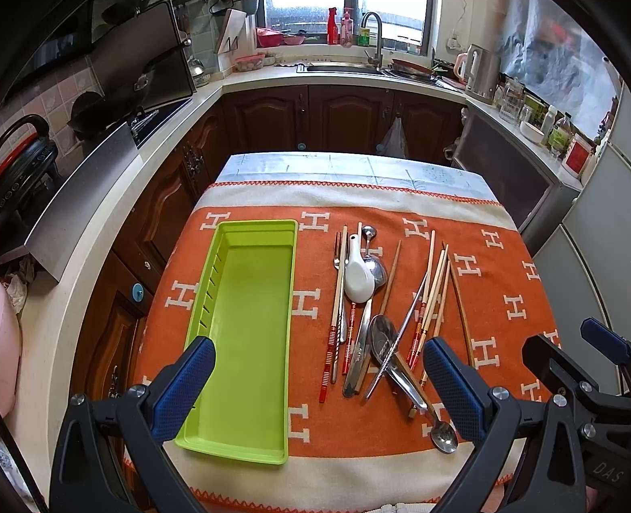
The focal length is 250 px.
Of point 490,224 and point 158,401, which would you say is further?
point 490,224

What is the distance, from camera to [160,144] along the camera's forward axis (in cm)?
44.3

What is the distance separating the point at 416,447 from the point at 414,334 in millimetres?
146

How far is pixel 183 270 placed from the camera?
34.9cm

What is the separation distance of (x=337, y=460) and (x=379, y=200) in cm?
41.7

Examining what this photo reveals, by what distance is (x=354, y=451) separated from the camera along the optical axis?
8.06 inches

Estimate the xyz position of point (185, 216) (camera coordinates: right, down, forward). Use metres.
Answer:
(-0.369, -0.118, 0.634)

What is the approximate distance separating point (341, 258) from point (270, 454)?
263mm

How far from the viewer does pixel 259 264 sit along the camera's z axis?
35.5cm

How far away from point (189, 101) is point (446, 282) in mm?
926

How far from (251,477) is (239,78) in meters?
1.280

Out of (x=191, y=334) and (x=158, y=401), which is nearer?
(x=158, y=401)

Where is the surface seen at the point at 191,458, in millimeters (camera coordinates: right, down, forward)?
(-144, 229, 187)

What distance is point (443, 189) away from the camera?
489 mm

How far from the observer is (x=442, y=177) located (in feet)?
1.719

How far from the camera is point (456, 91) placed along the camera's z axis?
2.858ft

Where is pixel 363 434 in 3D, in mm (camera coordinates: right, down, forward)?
(53, 194, 217)

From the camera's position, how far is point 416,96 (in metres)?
0.868

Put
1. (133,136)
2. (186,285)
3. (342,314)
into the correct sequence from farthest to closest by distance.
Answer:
(133,136)
(186,285)
(342,314)

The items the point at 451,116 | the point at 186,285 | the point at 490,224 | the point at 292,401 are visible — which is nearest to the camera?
the point at 292,401

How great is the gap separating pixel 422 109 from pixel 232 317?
1.137 meters

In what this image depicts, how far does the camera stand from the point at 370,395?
0.775 ft

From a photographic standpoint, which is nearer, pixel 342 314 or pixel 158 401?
pixel 158 401
